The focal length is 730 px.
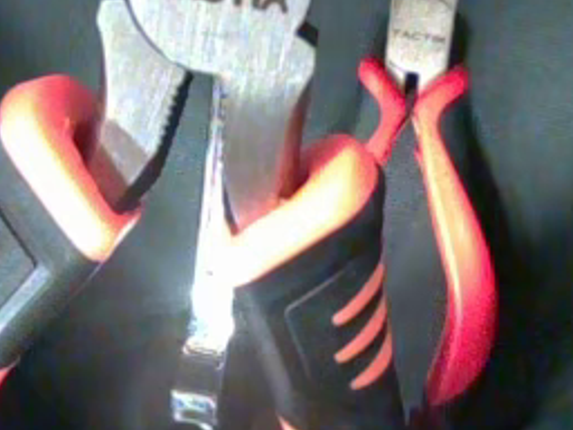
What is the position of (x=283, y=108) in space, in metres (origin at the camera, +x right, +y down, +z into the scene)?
(0.000, -0.011, 0.075)

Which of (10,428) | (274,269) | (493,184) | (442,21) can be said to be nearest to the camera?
(274,269)

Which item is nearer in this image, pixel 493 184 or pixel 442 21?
pixel 442 21

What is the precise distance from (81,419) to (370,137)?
0.342 feet

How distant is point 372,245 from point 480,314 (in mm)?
81

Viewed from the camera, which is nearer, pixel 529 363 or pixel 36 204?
pixel 36 204

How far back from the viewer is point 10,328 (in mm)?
83

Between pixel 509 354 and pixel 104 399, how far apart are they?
0.330ft

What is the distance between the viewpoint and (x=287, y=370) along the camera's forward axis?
0.080 m

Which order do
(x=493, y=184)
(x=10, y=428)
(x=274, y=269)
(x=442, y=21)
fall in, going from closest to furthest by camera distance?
(x=274, y=269) < (x=442, y=21) < (x=493, y=184) < (x=10, y=428)

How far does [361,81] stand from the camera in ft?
0.490

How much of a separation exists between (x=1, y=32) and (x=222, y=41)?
10.2 cm

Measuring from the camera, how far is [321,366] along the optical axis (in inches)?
3.14

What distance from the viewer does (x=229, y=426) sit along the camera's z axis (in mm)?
174

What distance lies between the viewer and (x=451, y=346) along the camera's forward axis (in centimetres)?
15.8

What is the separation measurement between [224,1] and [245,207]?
0.071 feet

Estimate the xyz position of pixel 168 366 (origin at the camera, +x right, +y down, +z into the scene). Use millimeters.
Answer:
(-28, 36, 180)

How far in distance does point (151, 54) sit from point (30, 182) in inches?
0.73

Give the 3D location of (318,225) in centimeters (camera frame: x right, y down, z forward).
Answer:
(0.4, 0.1, 7.8)

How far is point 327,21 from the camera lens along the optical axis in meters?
0.148

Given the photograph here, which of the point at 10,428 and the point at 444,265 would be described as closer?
the point at 444,265

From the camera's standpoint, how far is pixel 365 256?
0.080m

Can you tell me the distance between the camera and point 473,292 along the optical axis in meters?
0.152
